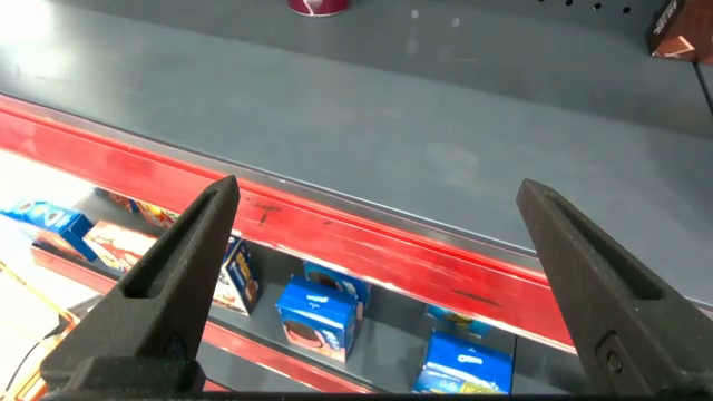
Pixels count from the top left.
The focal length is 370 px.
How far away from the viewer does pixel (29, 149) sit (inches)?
10.5 inches
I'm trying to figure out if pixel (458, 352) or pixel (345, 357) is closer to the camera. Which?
pixel (458, 352)
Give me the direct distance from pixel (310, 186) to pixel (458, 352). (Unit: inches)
12.2 inches
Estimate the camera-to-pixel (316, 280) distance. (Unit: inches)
18.4 inches
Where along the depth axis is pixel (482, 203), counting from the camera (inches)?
7.2 inches
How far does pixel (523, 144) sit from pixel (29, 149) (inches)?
13.3 inches
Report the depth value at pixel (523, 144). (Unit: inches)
8.3 inches
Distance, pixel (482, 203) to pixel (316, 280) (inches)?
12.6 inches
